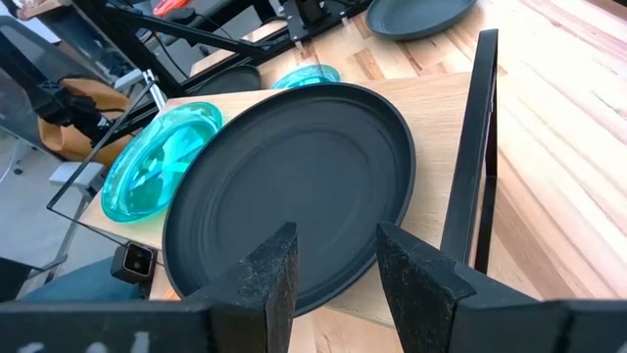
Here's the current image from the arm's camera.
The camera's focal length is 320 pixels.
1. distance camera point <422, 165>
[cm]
21.5
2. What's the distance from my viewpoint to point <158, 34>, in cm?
72.0
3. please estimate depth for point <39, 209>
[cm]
254.6
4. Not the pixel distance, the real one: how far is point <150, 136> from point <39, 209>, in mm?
2962
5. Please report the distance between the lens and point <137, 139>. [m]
0.384
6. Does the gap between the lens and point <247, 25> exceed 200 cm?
Nope.
